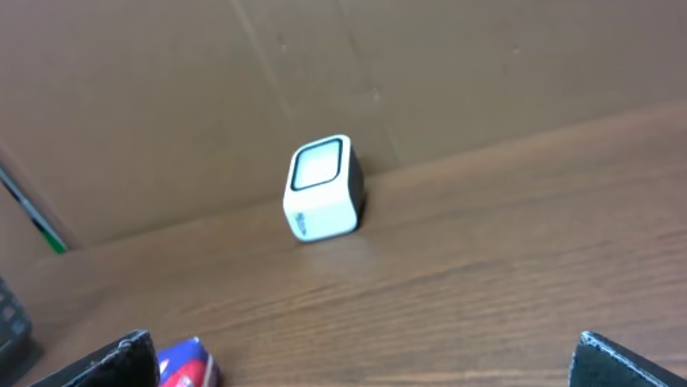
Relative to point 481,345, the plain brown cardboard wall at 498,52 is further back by twenty-three centimetres.
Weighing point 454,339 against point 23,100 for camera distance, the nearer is point 454,339.
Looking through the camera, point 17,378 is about fifty-four centimetres away.
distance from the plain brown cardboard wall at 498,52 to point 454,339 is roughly thirty-eight centimetres
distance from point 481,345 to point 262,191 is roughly fifty-two centimetres
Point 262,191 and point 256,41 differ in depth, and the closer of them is point 256,41.
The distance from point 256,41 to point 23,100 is fifty-one centimetres.
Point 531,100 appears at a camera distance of fifty-six centimetres.
